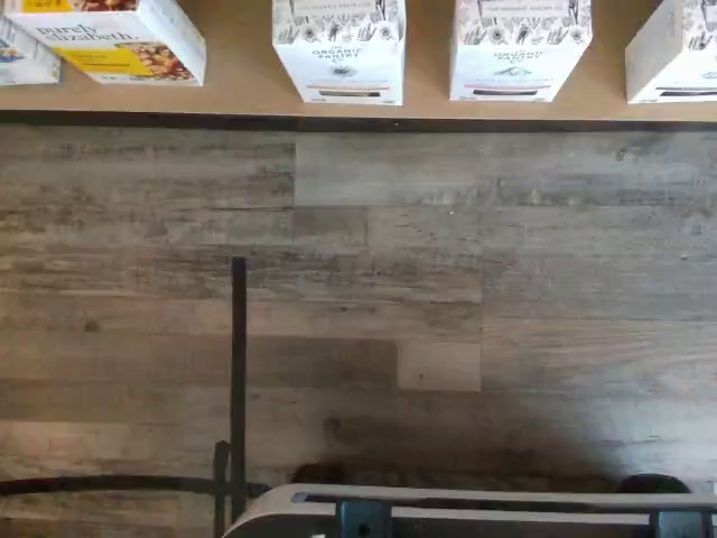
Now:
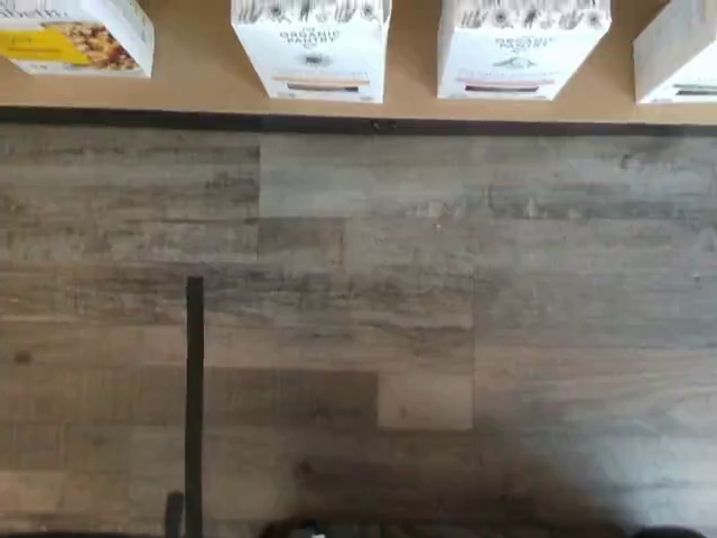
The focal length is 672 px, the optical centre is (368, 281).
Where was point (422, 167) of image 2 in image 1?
[438, 161]
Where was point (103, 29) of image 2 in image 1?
[165, 48]
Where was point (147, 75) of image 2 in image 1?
[200, 84]
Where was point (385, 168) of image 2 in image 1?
[405, 162]
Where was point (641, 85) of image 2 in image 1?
[630, 88]
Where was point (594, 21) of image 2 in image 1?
[576, 37]
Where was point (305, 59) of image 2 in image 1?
[333, 71]
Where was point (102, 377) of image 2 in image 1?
[160, 343]
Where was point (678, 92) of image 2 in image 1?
[662, 93]
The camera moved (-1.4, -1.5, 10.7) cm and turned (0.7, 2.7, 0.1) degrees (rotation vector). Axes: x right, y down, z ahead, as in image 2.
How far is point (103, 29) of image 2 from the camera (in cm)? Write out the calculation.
Match in image 1: (165, 48)
Lens distortion: small
Without the rotation = (165, 48) rotated by (-0.7, -2.7, -0.1) degrees = (130, 54)
Parallax in x = 130 - 103 = 27 px
Pixels from centre = 130 - 368 = -238 px
Depth = (focal length * move right - pixels from centre * move ahead) / parallax = (672 * (-1.4) - (-238) * 10.7) / 27 = (-940.8 - (-2546.6)) / 27 = 1605.8 / 27 = 59.5 cm
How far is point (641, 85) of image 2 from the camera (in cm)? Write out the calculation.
Match in image 1: (630, 88)
Lens distortion: small
Without the rotation = (630, 88) rotated by (-0.7, -2.7, -0.1) degrees = (593, 100)
Parallax in x = 593 - 641 = -48 px
Pixels from centre = 593 - 368 = 225 px
Depth = (focal length * move right - pixels from centre * move ahead) / parallax = (672 * (-1.4) - 225 * 10.7) / (-48) = (-940.8 - 2407.5) / (-48) = -3348.3 / (-48) = 69.8 cm
